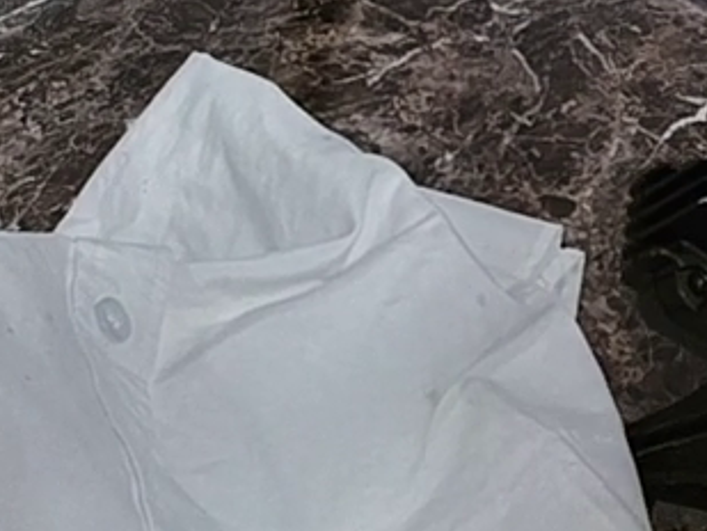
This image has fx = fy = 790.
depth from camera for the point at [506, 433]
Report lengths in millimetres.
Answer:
I'd estimate 203 mm.
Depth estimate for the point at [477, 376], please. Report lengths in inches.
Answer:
Roughly 8.5 in.
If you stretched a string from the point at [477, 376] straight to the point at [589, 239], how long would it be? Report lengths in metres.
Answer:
Roughly 0.144 m.
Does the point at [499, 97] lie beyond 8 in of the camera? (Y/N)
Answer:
Y
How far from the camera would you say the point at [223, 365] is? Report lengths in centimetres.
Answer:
It's about 21.0 cm away.
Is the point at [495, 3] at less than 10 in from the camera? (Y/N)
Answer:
N
